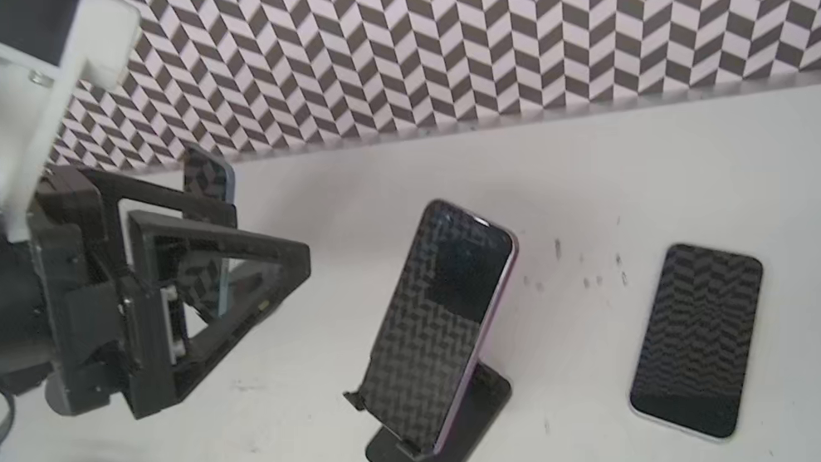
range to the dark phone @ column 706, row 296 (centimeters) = 44.4
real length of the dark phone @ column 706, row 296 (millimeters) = 147
